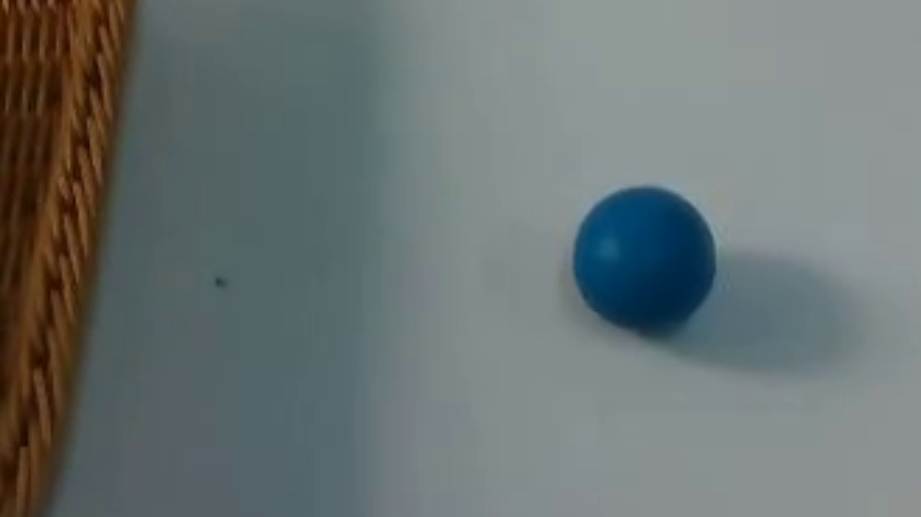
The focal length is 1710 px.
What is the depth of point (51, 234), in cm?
48.3
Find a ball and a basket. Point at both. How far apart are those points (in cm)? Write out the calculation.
Ball: pixel (641, 259), depth: about 50.0 cm
Basket: pixel (94, 119), depth: about 50.3 cm
Difference in the image plane: about 16.6 cm
Depth difference = 50.3 - 50.0 = 0.3 cm
Straight-line distance = sqrt(difference in the image plane^2 + depth difference^2) = sqrt(16.6^2 + 0.3^2) = 16.6 cm
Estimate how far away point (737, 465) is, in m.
0.50
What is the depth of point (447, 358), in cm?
52.2
